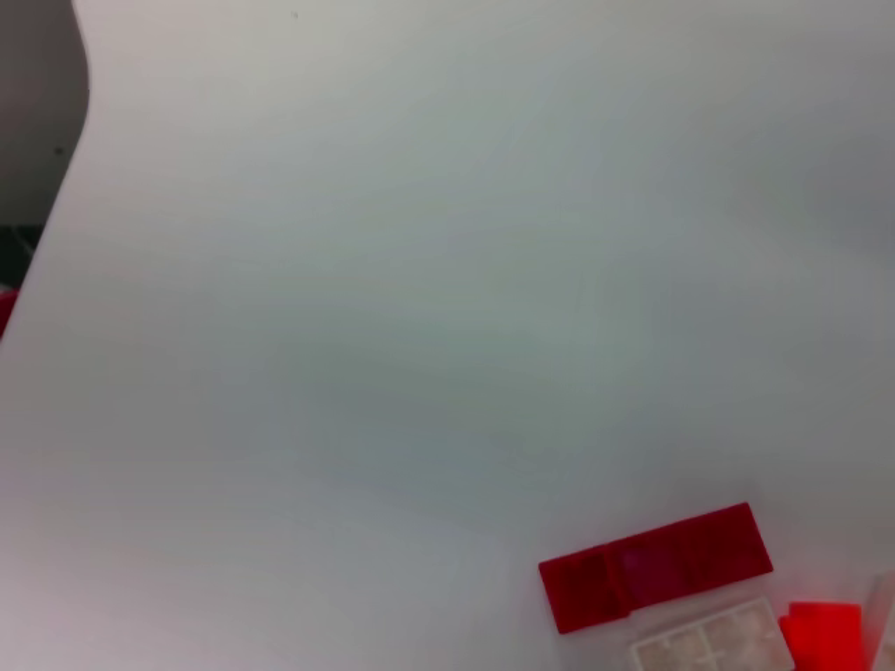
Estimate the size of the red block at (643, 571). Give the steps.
Physical size ≈ 5.0 cm
Opposite edges: (549, 600), (762, 536)
Size in pixels = √((762 − 549)² + (600 − 536)²) = 222 px
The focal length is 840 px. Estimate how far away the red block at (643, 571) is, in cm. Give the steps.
Distance = focal length × physical size ÷ size in pixels = 840 × 5.0 ÷ 222 = 18.9 cm
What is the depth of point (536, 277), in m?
0.214
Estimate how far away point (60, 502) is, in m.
0.197
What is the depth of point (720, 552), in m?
0.190
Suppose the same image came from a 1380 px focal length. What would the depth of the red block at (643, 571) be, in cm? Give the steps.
Distance = focal length × physical size ÷ size in pixels = 1380 × 5.0 ÷ 222 = 31.1 cm
